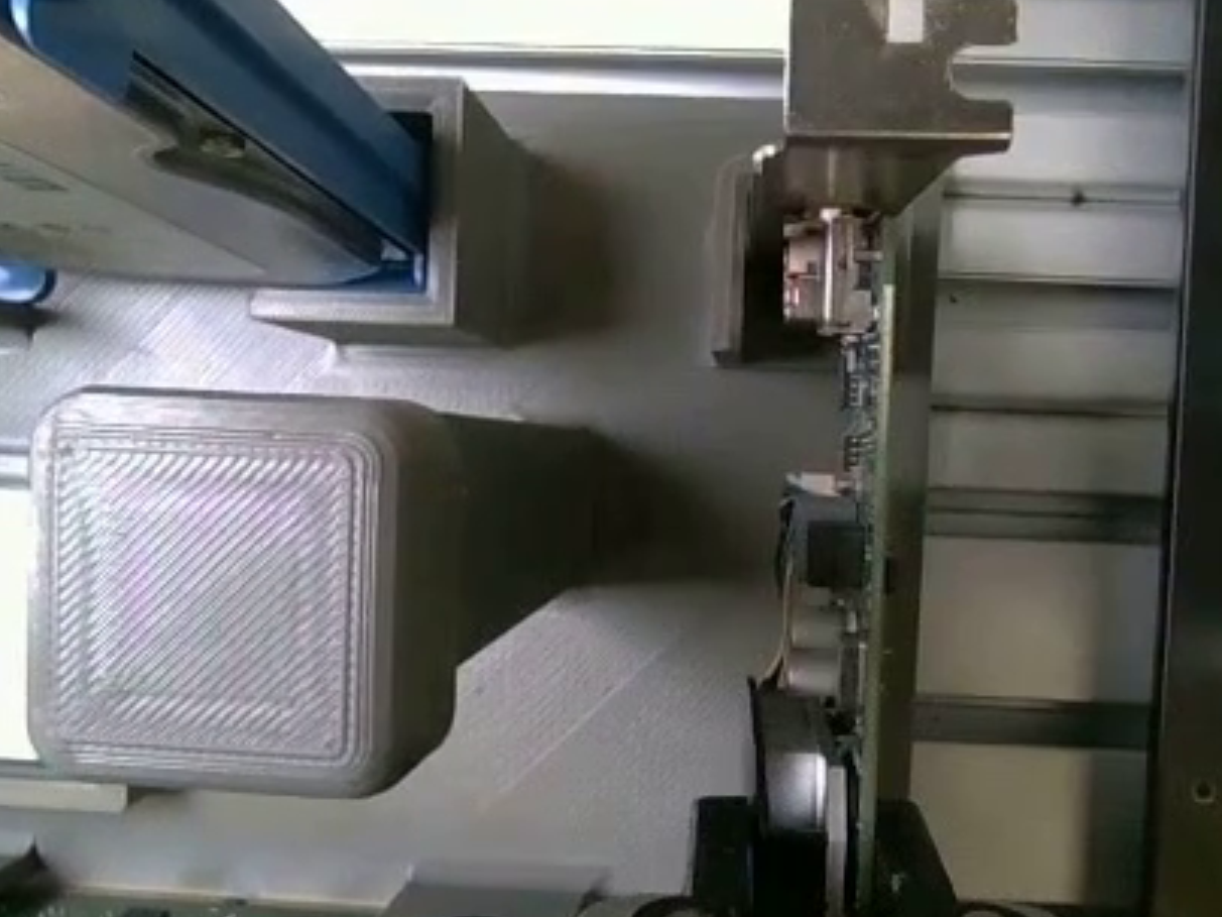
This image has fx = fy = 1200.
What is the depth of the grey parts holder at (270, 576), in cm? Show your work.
Real span ≈ 2.8 cm
Opposite edges: (302, 794), (315, 398)
Span in the image = √((315 - 302)² + (794 - 398)²) = 396 px
Depth = focal length · real span / span in the image = 1200 · 2.8 / 396 = 8.5 cm
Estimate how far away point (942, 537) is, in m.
0.228
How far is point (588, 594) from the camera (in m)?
0.225
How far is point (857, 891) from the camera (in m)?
0.137
